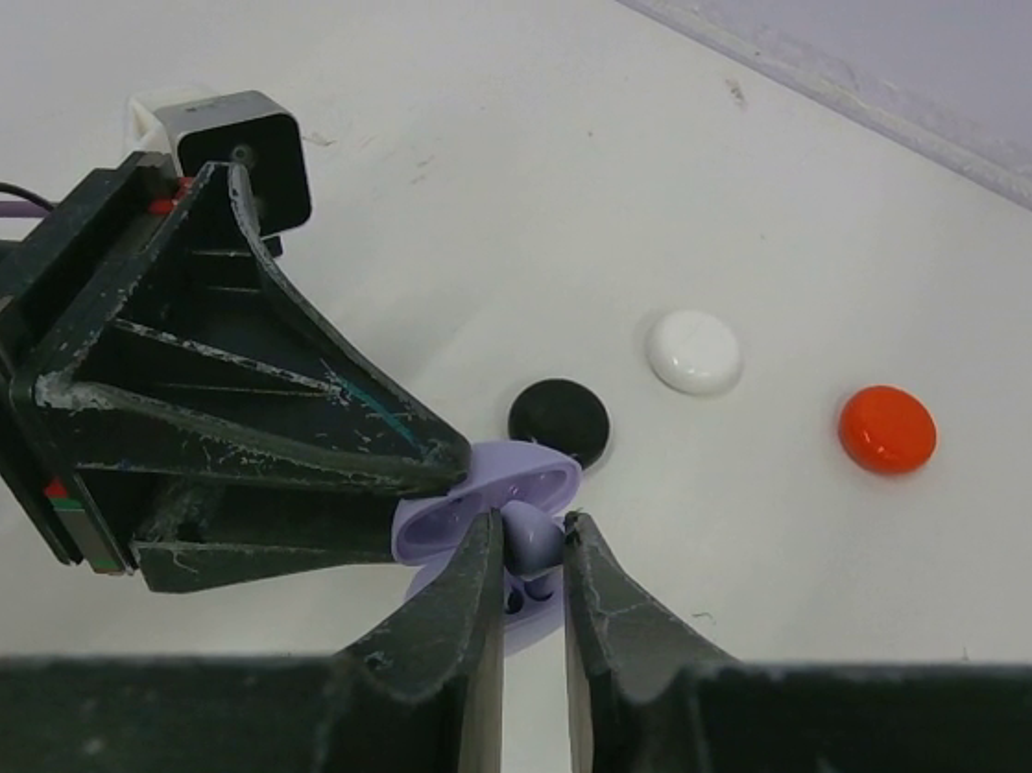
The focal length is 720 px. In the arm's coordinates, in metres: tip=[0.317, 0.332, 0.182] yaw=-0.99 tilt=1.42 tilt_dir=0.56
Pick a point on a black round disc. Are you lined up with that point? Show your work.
Black round disc: pixel (560, 421)
Spot straight below the gripper: (537, 526)
Gap right in the picture: about 0.028 m
Gap up in the picture: about 0.121 m
Picture right, in the arm's axes = (cos(yaw), sin(yaw)) = (cos(-0.99), sin(-0.99)) = (0.549, -0.836)
Picture up, in the arm's axes = (-sin(yaw), cos(yaw)) = (0.836, 0.549)
Move = gap right * picture right + gap up * picture up = 0.028 * (0.549, -0.836) + 0.121 * (0.836, 0.549) = (0.117, 0.043) m
Target = tip + move = (0.317, 0.332) + (0.117, 0.043) = (0.434, 0.375) m
Length of the move = sqrt(0.117^2 + 0.043^2) = 0.125 m
Lined up (within 0.02 m)? 0.125 >= 0.02, so no
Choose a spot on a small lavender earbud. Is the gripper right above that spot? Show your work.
Small lavender earbud: pixel (543, 539)
Spot straight below the gripper: (537, 526)
Gap right in the picture: about 0.000 m
Gap up in the picture: about -0.005 m
Picture right, in the arm's axes = (cos(yaw), sin(yaw)) = (cos(-0.99), sin(-0.99)) = (0.549, -0.836)
Picture up, in the arm's axes = (-sin(yaw), cos(yaw)) = (0.836, 0.549)
Move = gap right * picture right + gap up * picture up = 0.000 * (0.549, -0.836) + (-0.005) * (0.836, 0.549) = (-0.004, -0.003) m
Target = tip + move = (0.317, 0.332) + (-0.004, -0.003) = (0.313, 0.329) m
Length of the move = sqrt((-0.004)^2 + (-0.003)^2) = 0.005 m
Lined up (within 0.02 m)? 0.005 < 0.02, so yes
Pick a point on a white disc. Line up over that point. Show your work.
White disc: pixel (695, 347)
Spot straight below the gripper: (537, 526)
Gap right in the picture: about 0.100 m
Gap up in the picture: about 0.172 m
Picture right, in the arm's axes = (cos(yaw), sin(yaw)) = (cos(-0.99), sin(-0.99)) = (0.549, -0.836)
Picture up, in the arm's axes = (-sin(yaw), cos(yaw)) = (0.836, 0.549)
Move = gap right * picture right + gap up * picture up = 0.100 * (0.549, -0.836) + 0.172 * (0.836, 0.549) = (0.199, 0.011) m
Target = tip + move = (0.317, 0.332) + (0.199, 0.011) = (0.516, 0.343) m
Length of the move = sqrt(0.199^2 + 0.011^2) = 0.199 m
Lined up before the move (within 0.02 m)? 0.199 >= 0.02, so no
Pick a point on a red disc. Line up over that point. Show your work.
Red disc: pixel (887, 428)
Spot straight below the gripper: (537, 526)
Gap right in the picture: about 0.196 m
Gap up in the picture: about 0.130 m
Picture right, in the arm's axes = (cos(yaw), sin(yaw)) = (cos(-0.99), sin(-0.99)) = (0.549, -0.836)
Picture up, in the arm's axes = (-sin(yaw), cos(yaw)) = (0.836, 0.549)
Move = gap right * picture right + gap up * picture up = 0.196 * (0.549, -0.836) + 0.130 * (0.836, 0.549) = (0.216, -0.092) m
Target = tip + move = (0.317, 0.332) + (0.216, -0.092) = (0.533, 0.240) m
Length of the move = sqrt(0.216^2 + (-0.092)^2) = 0.235 m
Lined up before the move (within 0.02 m)? 0.235 >= 0.02, so no
